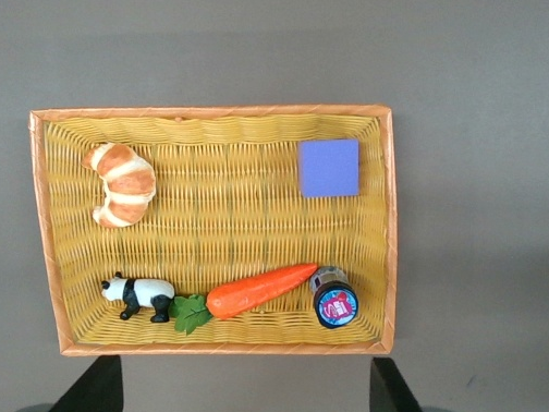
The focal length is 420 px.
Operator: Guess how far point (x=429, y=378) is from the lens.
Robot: 56.6 cm
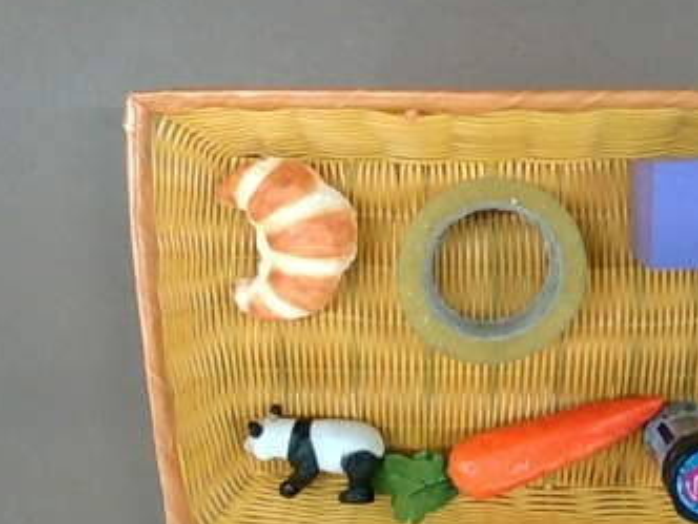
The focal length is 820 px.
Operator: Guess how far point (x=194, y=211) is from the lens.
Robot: 52.6 cm
